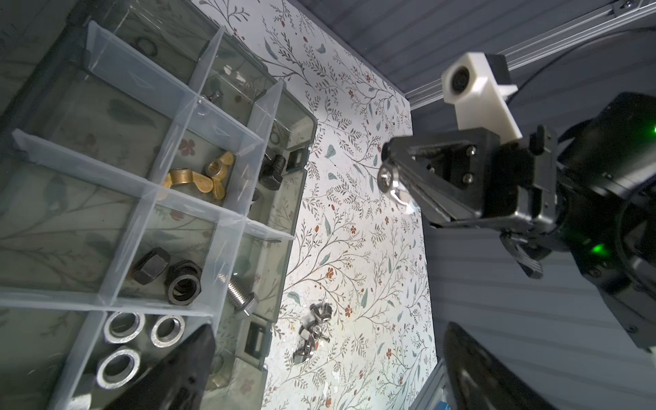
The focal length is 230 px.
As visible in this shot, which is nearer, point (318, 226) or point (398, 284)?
point (318, 226)

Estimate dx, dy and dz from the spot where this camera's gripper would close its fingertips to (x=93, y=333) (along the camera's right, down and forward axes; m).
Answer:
(-0.134, 0.018, 0.038)

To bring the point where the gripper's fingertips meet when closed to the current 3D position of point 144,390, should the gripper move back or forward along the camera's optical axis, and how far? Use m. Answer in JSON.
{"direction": "back", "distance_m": 0.031}

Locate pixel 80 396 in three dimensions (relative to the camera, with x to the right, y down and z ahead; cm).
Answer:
(-15.1, 11.0, 14.1)

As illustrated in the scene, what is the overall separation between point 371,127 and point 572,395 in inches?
27.14

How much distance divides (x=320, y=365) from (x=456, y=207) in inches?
10.96

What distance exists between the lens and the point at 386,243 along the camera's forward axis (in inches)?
19.52

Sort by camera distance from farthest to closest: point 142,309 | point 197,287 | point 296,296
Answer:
point 296,296, point 197,287, point 142,309

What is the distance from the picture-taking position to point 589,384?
476mm

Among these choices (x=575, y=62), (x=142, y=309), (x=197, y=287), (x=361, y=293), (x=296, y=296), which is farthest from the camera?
(x=575, y=62)

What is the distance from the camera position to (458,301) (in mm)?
638

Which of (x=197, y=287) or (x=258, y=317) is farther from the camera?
(x=258, y=317)

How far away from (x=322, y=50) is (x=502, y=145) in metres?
0.333

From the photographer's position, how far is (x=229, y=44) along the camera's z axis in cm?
21.8

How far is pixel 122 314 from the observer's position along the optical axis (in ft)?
0.564

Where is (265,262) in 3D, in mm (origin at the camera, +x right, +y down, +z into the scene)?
(-71, 61, 262)

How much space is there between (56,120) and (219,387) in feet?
0.796

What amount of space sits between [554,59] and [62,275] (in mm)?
840

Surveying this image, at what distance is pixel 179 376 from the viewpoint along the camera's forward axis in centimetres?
7.3

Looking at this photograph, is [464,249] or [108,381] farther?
[464,249]

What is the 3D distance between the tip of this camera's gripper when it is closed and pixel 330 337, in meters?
0.281

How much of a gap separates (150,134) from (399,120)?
55.9cm

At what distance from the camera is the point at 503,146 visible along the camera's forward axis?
0.581ft

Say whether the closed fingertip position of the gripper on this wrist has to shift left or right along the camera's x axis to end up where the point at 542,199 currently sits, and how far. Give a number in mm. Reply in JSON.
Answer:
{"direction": "right", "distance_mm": 137}

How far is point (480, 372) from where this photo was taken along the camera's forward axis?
7.2 cm

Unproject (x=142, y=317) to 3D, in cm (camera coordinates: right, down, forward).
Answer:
(-14.0, 7.9, 17.3)

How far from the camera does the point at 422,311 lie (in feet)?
1.972
